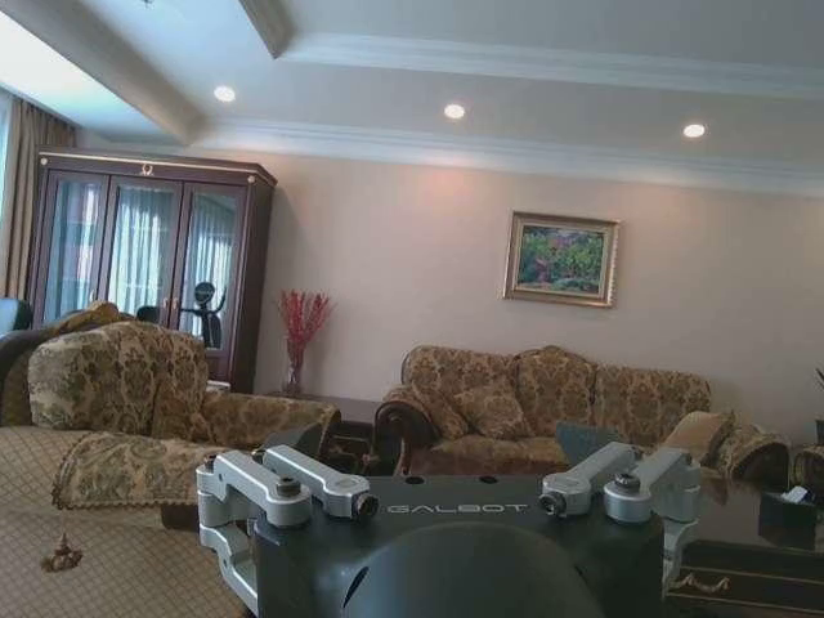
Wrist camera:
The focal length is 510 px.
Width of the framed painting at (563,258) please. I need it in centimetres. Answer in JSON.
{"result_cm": 79.8}

